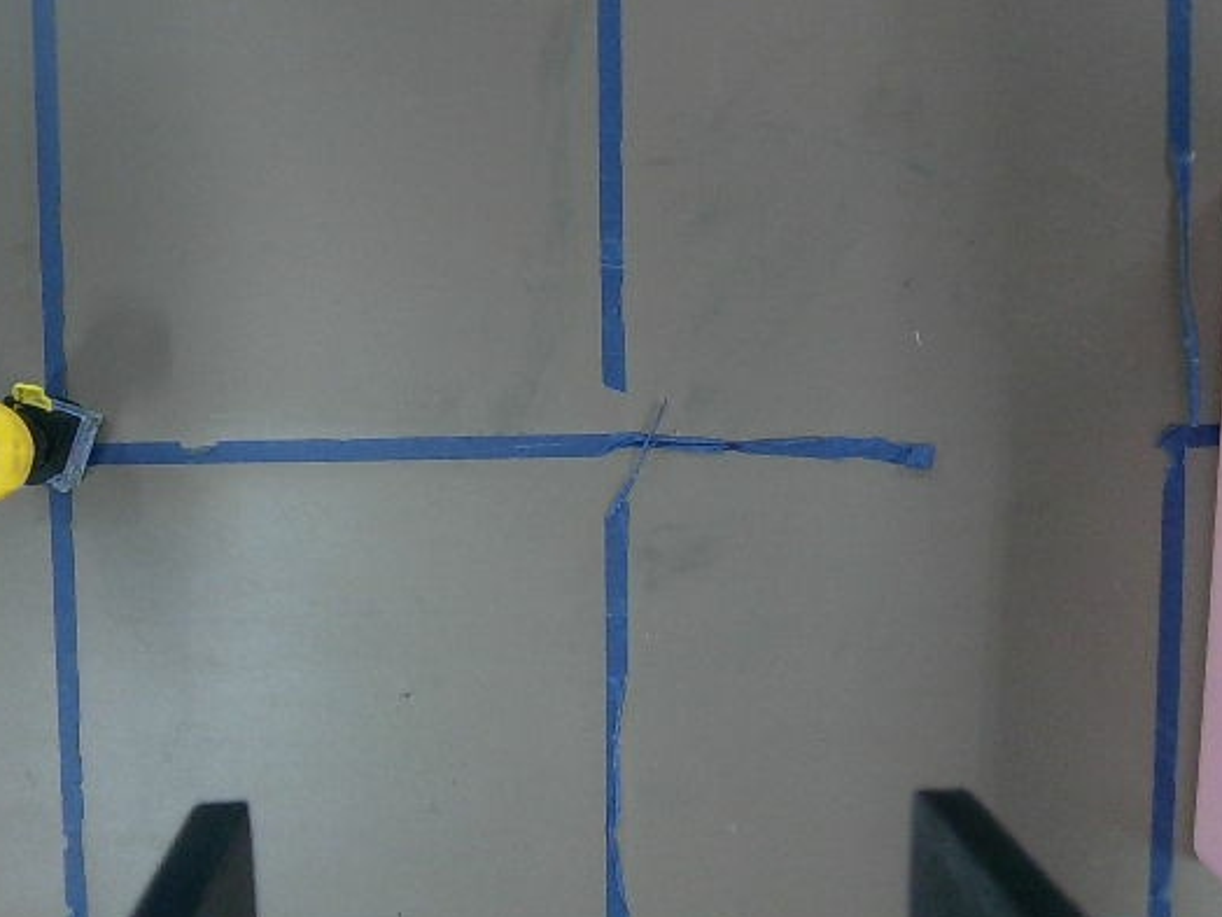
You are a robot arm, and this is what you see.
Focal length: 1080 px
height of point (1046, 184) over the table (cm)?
Its height is 0 centimeters.
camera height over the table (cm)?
It's 46 centimeters up.
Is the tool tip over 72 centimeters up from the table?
No
